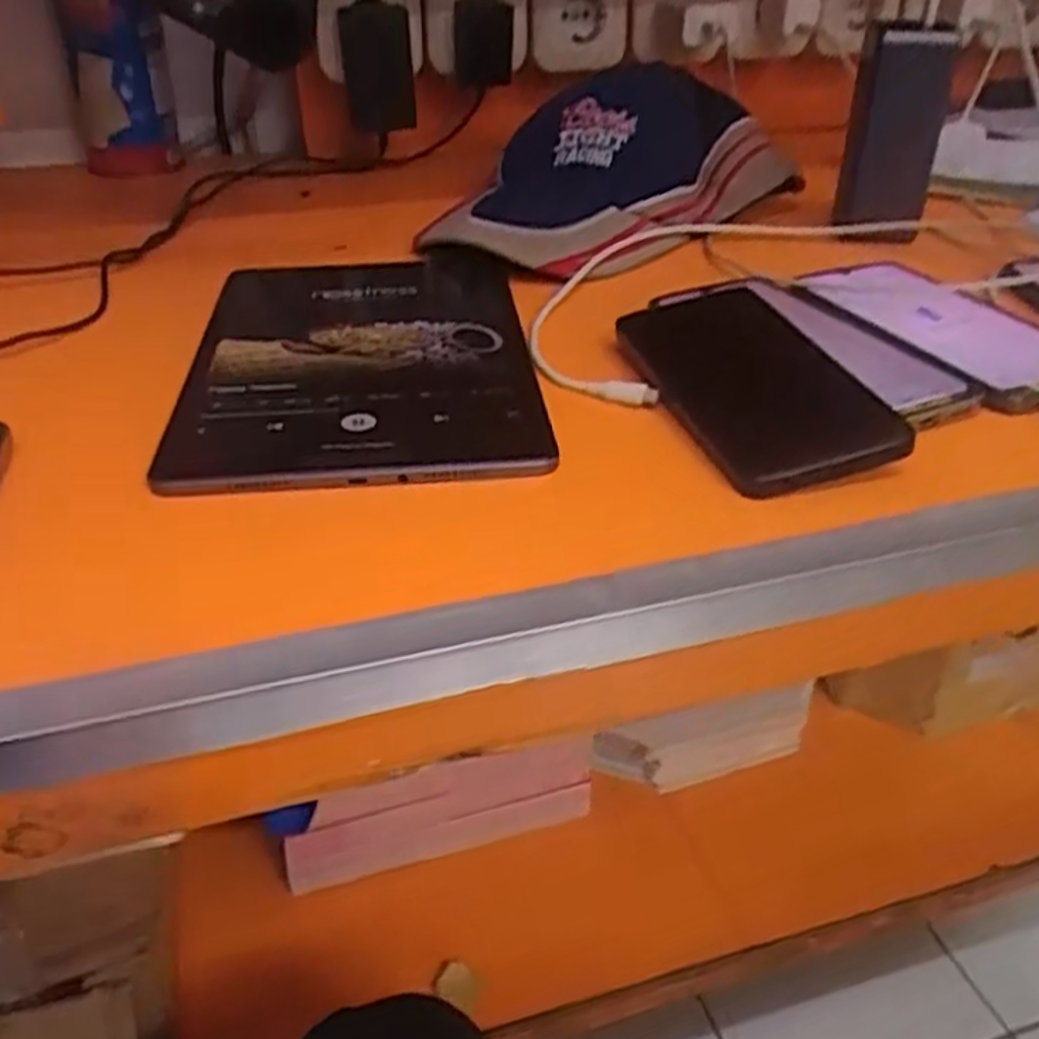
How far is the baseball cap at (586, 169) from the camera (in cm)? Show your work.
Edge pixels: (414, 244), (756, 119)
Actual size ≈ 24.8 cm
Size in pixels = √((756 − 414)² + (244 − 119)²) = 364 px
Focal length ≈ 970 px
Depth = focal length × actual size / size in pixels = 970 × 24.8 / 364 = 66.1 cm
